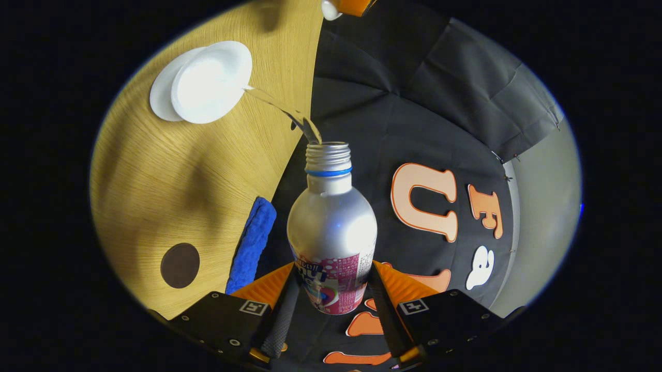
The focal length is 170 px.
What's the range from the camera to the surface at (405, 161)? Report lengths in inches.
21.8 inches
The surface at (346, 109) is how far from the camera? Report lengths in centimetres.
53.2 centimetres
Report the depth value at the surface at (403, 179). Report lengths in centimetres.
52.9 centimetres
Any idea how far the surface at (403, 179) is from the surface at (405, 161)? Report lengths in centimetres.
8.2 centimetres
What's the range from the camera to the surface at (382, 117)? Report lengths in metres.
0.549 metres
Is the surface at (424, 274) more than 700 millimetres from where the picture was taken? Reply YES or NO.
NO
